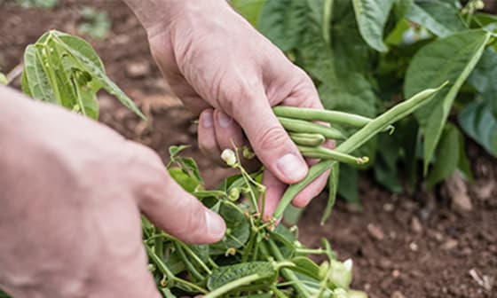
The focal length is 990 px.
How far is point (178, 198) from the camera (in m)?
0.489
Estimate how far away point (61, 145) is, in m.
0.432
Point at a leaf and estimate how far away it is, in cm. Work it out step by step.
Location: (439, 71)
Opposite edges: (425, 172), (461, 32)
Span in pixels = √((461 − 425)² + (172 − 32)²) = 145 px
Physical span ≈ 10.2 cm
Depth = focal length × physical span / span in pixels = 990 × 10.2 / 145 = 69.6 cm
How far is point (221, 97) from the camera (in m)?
0.603
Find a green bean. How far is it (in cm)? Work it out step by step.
Location: (357, 142)
Opposite edges: (273, 215), (445, 82)
Span in pixels = √((445 − 273)² + (215 − 82)²) = 217 px
Physical span ≈ 12.5 cm
Depth = focal length × physical span / span in pixels = 990 × 12.5 / 217 = 57.0 cm
